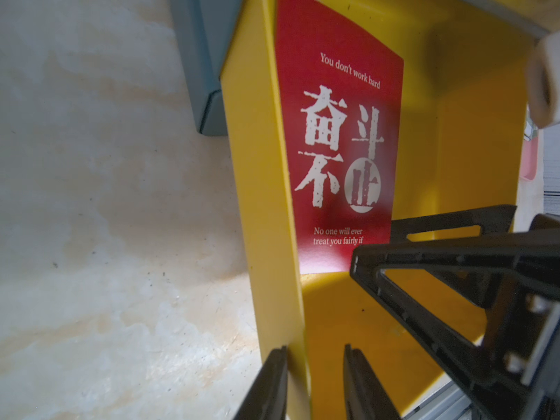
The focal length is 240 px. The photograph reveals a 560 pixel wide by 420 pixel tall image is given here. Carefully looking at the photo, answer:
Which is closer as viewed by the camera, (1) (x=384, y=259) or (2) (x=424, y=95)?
(1) (x=384, y=259)

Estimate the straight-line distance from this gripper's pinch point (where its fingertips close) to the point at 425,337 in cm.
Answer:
4.8

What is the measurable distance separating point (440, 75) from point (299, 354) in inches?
8.49

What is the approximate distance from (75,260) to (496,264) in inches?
8.34

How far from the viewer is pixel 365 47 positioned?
13.1 centimetres

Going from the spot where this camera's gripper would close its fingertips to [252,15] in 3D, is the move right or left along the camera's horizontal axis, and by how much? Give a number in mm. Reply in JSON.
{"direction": "left", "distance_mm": 20}

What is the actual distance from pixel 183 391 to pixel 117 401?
1.53 inches

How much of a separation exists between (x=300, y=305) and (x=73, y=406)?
17.1 centimetres

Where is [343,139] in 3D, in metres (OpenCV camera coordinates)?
(0.037, -0.037, 0.130)

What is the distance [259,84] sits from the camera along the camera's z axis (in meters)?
0.08

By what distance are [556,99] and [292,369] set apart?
0.448ft

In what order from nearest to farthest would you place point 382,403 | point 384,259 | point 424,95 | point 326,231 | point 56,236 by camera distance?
point 382,403 < point 384,259 < point 326,231 < point 56,236 < point 424,95

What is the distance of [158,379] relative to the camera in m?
0.17

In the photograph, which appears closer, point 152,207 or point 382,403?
point 382,403

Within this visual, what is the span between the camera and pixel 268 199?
88 mm

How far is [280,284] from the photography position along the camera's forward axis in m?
0.09

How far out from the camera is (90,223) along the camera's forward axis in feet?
0.52

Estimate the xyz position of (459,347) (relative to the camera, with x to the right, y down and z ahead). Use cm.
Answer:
(6.8, 4.8, 7.9)

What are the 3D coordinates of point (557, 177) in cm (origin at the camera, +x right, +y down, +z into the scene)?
(68.0, -7.6, 49.7)

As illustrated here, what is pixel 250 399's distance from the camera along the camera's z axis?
0.06 m

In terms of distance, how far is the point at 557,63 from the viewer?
0.240 feet

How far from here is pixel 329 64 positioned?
12.2cm

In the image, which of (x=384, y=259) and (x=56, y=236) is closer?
(x=384, y=259)

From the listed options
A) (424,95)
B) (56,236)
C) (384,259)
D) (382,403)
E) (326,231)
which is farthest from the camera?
(424,95)

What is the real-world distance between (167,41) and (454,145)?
0.23 meters

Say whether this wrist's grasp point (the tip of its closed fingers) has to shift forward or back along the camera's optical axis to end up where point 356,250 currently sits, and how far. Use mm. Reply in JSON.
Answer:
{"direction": "forward", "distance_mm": 18}

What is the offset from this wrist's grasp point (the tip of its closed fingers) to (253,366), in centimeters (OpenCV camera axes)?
(-3.3, 7.0, 10.6)
